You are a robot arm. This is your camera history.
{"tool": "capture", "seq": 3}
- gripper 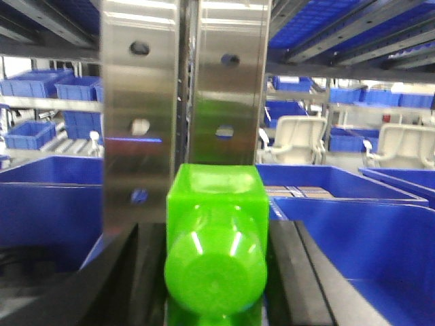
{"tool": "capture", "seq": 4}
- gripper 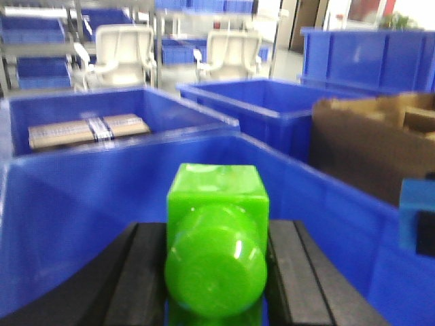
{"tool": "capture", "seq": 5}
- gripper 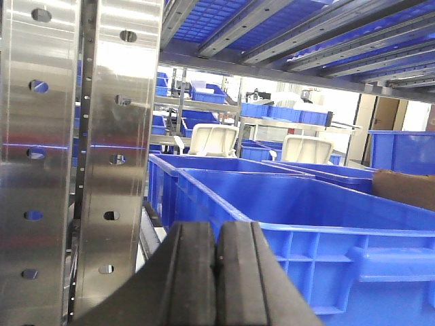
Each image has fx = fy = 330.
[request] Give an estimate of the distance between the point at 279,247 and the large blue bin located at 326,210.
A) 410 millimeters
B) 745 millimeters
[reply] A)
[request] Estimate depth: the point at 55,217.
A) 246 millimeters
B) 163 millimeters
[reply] A)
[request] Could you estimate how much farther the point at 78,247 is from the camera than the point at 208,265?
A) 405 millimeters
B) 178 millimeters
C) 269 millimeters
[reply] B)
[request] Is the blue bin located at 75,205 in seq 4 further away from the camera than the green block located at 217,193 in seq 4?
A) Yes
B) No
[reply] A)
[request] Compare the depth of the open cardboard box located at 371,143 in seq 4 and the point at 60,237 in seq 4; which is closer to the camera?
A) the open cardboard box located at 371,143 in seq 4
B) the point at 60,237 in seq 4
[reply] B)
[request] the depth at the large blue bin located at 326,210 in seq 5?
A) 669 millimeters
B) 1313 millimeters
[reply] A)
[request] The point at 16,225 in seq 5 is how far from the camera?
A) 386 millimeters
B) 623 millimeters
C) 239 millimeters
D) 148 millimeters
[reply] C)
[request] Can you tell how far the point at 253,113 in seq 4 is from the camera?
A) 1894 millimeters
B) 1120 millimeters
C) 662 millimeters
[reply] C)
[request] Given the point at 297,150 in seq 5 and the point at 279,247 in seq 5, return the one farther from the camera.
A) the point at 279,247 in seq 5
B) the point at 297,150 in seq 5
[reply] B)
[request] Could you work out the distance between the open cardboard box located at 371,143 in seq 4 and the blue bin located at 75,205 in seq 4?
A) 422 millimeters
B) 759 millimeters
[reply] A)
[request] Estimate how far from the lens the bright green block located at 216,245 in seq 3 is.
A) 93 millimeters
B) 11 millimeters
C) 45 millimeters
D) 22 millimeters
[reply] A)
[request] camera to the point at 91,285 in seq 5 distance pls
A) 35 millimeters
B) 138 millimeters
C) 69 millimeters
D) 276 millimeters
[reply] D)
